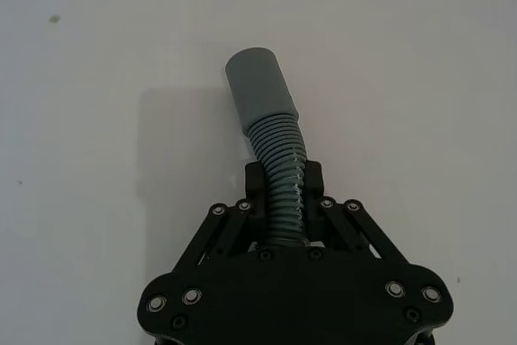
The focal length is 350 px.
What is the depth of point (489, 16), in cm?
26.3
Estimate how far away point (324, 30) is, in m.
0.24
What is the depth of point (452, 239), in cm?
19.8
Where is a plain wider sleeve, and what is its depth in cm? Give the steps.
Pixel: (258, 82)
Endpoints: (233, 96), (283, 80)
Size in pixels = sqrt((283 - 233)**2 + (96 - 80)**2) = 52 px
Real size ~ 2.7 cm
Depth = focal length * real size / size in pixels = 350 * 2.7 / 52 = 18.2 cm
